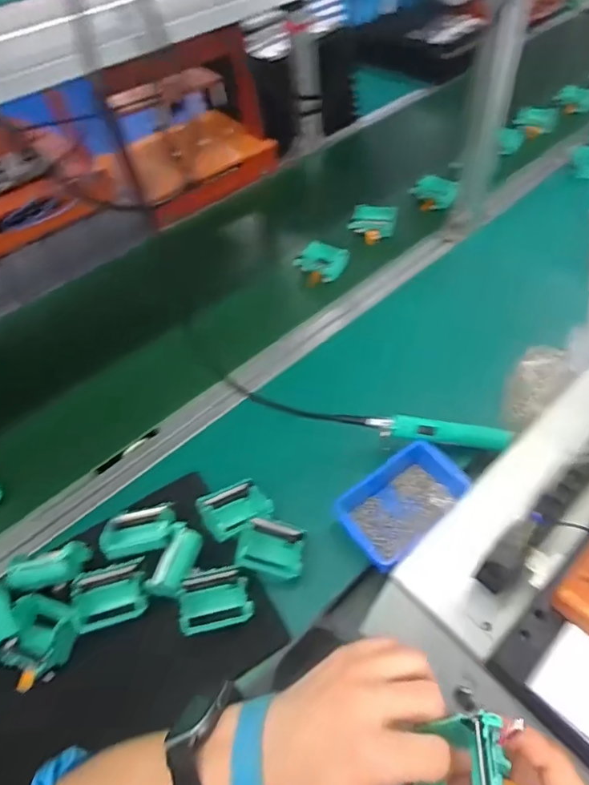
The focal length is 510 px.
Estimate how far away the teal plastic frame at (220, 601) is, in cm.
53.5
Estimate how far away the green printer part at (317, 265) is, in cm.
90.9
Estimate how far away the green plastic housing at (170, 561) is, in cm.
55.0
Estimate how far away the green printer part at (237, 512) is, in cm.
60.6
